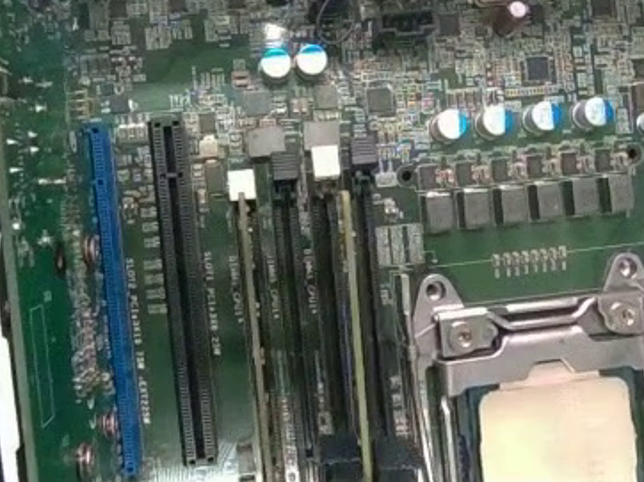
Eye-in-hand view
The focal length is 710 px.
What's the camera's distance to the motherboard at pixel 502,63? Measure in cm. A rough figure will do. 19 cm
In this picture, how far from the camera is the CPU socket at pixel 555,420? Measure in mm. 195 mm
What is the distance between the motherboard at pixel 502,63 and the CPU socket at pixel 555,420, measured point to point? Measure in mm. 99 mm
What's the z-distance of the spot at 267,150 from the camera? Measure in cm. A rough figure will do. 18 cm
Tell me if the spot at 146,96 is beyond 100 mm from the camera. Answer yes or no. Yes
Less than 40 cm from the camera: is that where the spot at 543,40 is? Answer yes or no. Yes
